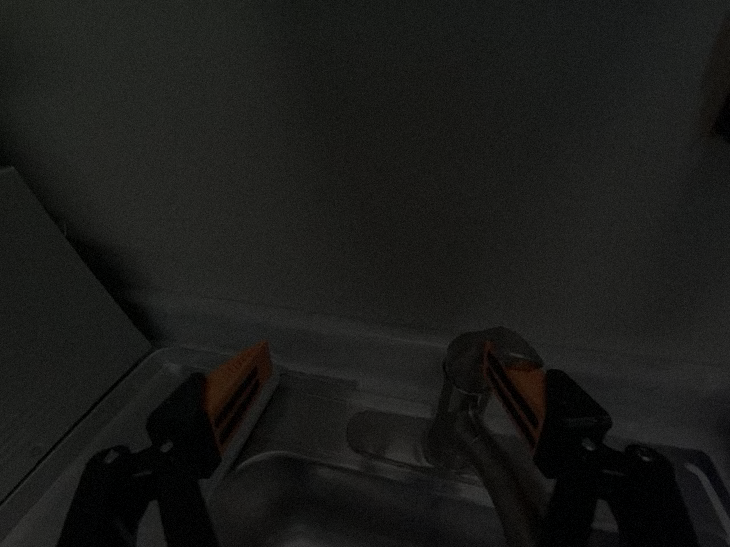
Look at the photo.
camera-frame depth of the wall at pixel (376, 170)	256 millimetres
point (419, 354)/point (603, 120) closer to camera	point (603, 120)
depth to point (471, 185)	246 millimetres
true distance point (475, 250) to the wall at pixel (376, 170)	128 millimetres
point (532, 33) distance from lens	178 millimetres
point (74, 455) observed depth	338 millimetres
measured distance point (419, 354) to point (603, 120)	298 millimetres
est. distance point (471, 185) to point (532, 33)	106 millimetres
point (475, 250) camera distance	283 millimetres
